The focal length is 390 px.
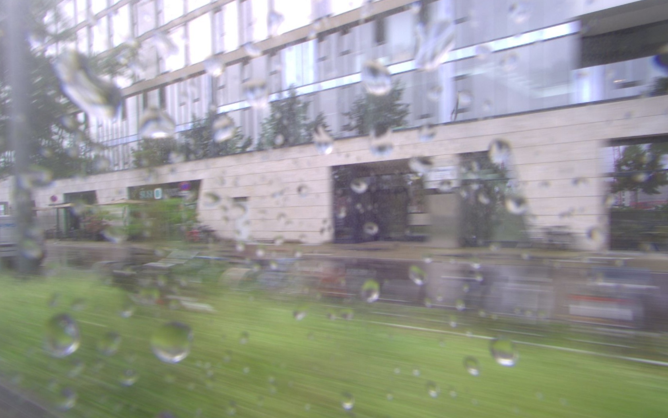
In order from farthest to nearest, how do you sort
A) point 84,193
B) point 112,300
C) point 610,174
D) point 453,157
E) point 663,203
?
1. point 84,193
2. point 663,203
3. point 453,157
4. point 610,174
5. point 112,300

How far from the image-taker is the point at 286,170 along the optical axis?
808 inches

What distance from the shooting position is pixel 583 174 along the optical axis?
13.3m

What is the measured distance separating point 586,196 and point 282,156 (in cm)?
1381

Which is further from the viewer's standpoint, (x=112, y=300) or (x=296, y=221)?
(x=296, y=221)

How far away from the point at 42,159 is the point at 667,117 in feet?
63.2

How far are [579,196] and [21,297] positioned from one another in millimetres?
15101

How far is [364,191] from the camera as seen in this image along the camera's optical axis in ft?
66.6

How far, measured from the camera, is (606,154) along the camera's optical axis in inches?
568

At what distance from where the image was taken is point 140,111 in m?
4.44

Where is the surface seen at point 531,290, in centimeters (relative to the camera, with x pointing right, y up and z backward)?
(212, -84, -414)

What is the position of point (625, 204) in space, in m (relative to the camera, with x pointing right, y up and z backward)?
(14.58, 0.21, -19.28)

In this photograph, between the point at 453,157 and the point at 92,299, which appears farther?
the point at 453,157

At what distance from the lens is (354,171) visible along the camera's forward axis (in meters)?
18.7

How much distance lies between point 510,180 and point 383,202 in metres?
6.91

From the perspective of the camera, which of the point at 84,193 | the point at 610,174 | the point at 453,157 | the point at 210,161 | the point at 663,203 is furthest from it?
the point at 84,193

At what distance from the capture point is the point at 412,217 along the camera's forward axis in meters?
19.2

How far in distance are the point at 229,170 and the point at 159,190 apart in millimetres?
18922

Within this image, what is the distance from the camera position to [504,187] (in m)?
15.0

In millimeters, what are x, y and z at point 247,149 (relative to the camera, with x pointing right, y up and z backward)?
(-5112, 3361, -23252)

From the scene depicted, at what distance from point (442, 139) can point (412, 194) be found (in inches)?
295

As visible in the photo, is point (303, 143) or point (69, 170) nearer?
point (69, 170)

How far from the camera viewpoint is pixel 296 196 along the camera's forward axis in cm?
2014
